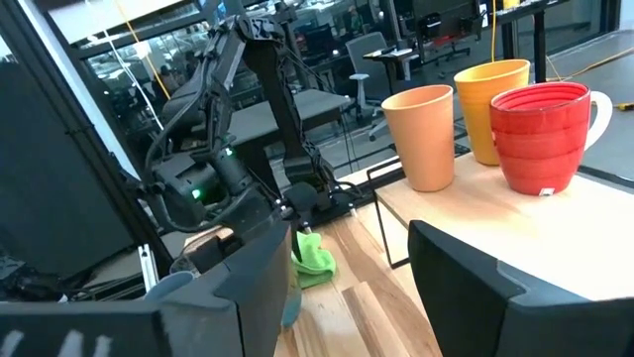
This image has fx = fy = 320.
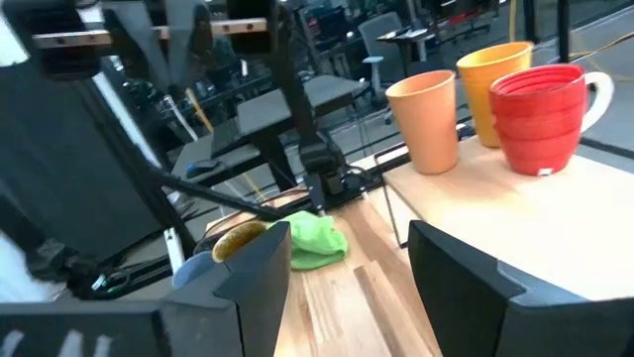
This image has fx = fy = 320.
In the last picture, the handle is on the right.
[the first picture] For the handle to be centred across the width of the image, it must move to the left.
